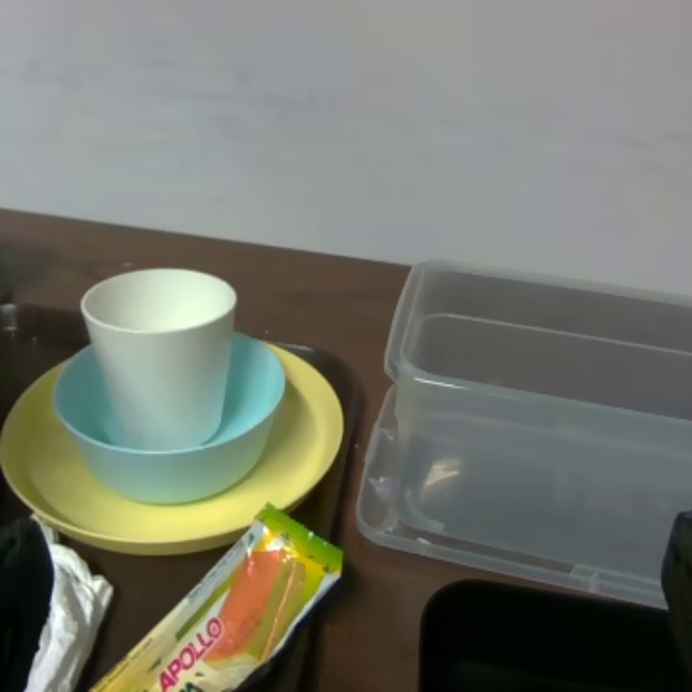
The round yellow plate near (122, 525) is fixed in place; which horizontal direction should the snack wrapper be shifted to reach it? left
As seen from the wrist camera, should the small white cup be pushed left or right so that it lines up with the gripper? right
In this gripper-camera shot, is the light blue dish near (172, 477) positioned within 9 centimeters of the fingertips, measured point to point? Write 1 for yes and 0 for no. 0
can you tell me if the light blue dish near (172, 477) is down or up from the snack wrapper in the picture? up
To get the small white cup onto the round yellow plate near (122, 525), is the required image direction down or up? down
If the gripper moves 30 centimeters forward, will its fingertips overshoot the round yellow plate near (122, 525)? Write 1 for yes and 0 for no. 1
